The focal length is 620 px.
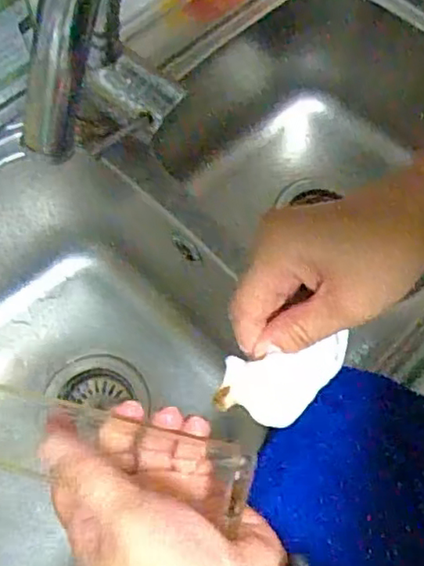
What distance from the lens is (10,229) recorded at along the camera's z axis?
628 mm

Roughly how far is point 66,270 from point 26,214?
0.097m

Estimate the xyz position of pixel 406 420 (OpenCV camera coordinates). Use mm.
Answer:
(135, 95, 435)

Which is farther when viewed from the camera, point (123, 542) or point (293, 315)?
point (293, 315)

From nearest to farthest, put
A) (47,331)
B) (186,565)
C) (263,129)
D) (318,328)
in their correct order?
(186,565), (318,328), (47,331), (263,129)

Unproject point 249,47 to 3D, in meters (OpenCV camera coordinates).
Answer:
(0.045, -0.280, 0.720)

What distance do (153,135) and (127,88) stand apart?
0.042 meters

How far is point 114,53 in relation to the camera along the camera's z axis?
47.9 centimetres

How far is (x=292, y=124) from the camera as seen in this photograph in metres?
0.765

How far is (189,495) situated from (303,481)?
12.8cm

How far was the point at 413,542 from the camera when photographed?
0.396 metres

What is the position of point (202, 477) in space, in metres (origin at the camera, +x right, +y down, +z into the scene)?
(-0.005, 0.100, 0.325)

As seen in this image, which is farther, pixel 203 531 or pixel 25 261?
pixel 25 261

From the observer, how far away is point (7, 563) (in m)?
0.591

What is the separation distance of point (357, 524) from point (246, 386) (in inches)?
6.23

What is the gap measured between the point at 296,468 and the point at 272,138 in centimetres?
45.8

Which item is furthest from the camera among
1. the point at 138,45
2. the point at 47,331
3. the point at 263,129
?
the point at 263,129

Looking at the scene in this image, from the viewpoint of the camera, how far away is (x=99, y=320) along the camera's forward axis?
0.697m

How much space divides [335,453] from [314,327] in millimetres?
160

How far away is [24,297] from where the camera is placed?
695 millimetres

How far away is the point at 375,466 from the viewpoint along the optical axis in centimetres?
42.5

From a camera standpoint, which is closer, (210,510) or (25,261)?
(210,510)

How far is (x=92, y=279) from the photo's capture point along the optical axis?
0.706 metres
